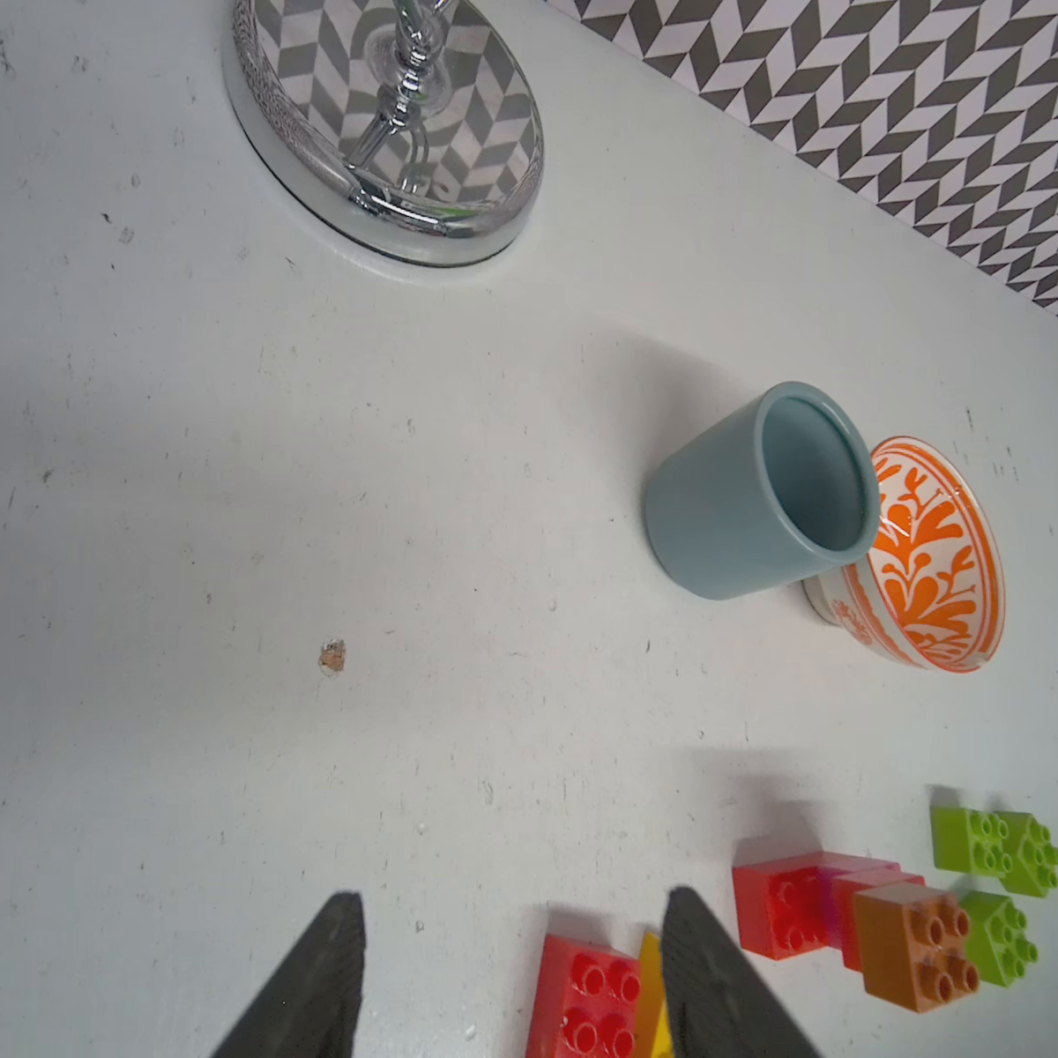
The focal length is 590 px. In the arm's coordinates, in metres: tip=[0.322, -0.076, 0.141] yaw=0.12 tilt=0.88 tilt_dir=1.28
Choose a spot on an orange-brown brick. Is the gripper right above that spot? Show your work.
Orange-brown brick: pixel (912, 920)
Spot straight below the gripper: (326, 838)
Gap right in the image ≈ 0.194 m
Gap up in the image ≈ -0.027 m
Image right, in the arm's axes = (cos(yaw), sin(yaw)) = (cos(0.12), sin(0.12)) = (0.993, 0.120)
Image up, in the arm's axes = (-sin(yaw), cos(yaw)) = (-0.120, 0.993)
Move = gap right · image right + gap up · image up = 0.194 · (0.993, 0.120) + (-0.027) · (-0.120, 0.993) = (0.196, -0.004) m
Target = tip + move = (0.322, -0.076) + (0.196, -0.004) = (0.518, -0.080) m
Length of the move = √(0.196² + (-0.004)²) = 0.196 m
Lined up (within 0.02 m)? 0.196 ≥ 0.02, so no
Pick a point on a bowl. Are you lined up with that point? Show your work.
Bowl: pixel (918, 600)
Spot straight below the gripper: (326, 838)
Gap right in the image ≈ 0.321 m
Gap up in the image ≈ 0.109 m
Image right, in the arm's axes = (cos(yaw), sin(yaw)) = (cos(0.12), sin(0.12)) = (0.993, 0.120)
Image up, in the arm's axes = (-sin(yaw), cos(yaw)) = (-0.120, 0.993)
Move = gap right · image right + gap up · image up = 0.321 · (0.993, 0.120) + 0.109 · (-0.120, 0.993) = (0.306, 0.147) m
Target = tip + move = (0.322, -0.076) + (0.306, 0.147) = (0.628, 0.071) m
Length of the move = √(0.306² + 0.147²) = 0.339 m
Lined up (within 0.02 m)? 0.339 ≥ 0.02, so no
